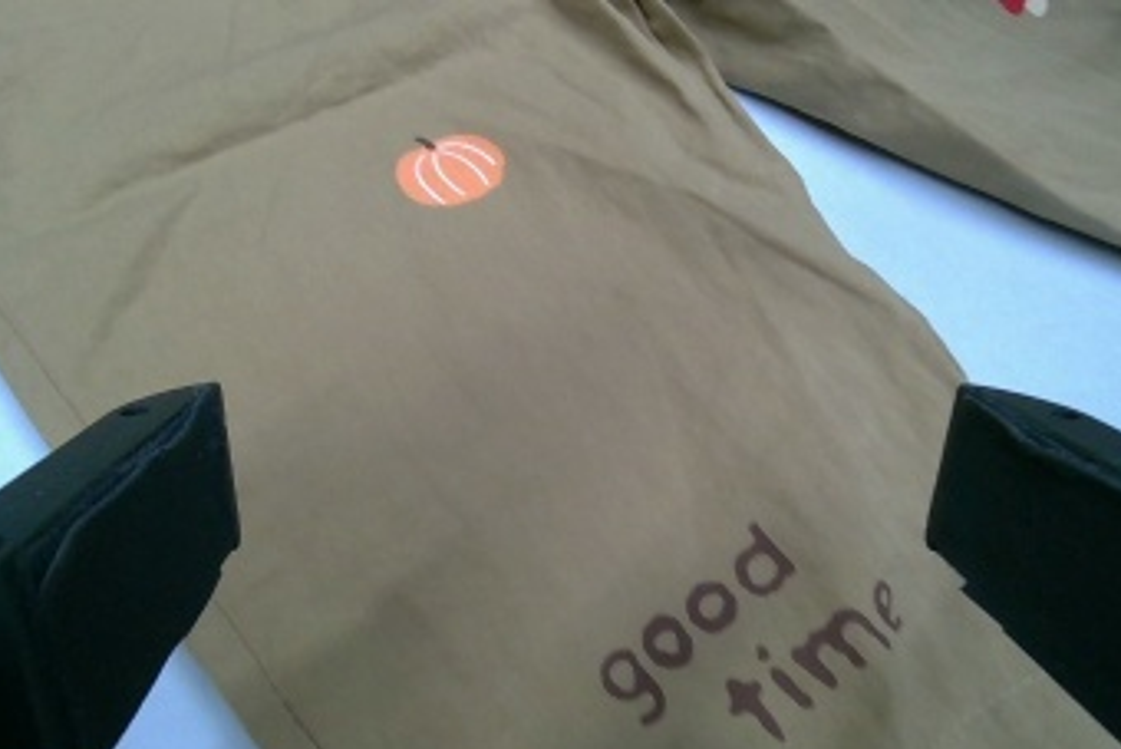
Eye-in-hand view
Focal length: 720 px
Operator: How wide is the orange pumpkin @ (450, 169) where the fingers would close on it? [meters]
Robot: About 0.027 meters
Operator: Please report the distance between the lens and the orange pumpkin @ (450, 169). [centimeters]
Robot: About 18.2 centimeters
